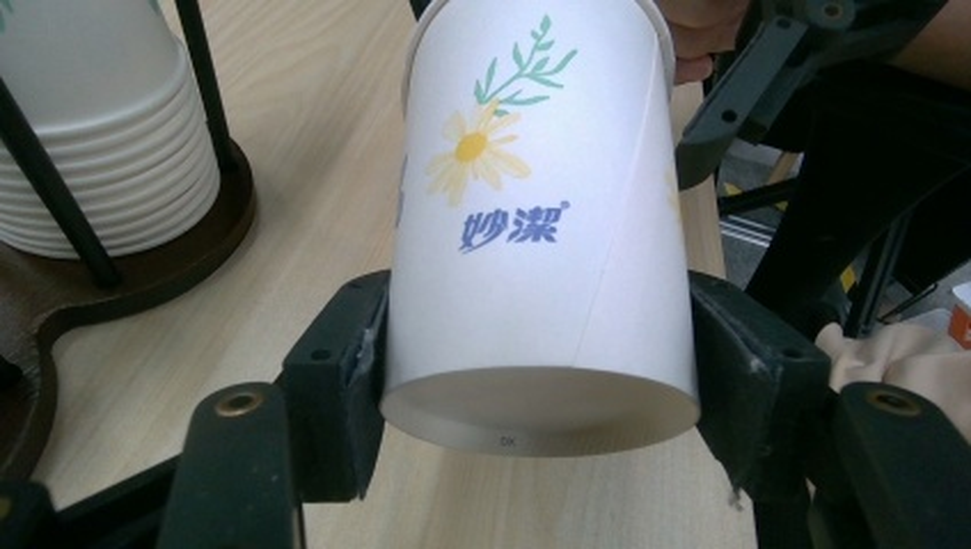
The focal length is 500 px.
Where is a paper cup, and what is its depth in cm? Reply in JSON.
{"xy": [541, 351], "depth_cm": 5.9}
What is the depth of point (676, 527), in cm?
16.3
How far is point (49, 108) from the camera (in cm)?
12.5
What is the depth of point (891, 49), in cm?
11.7
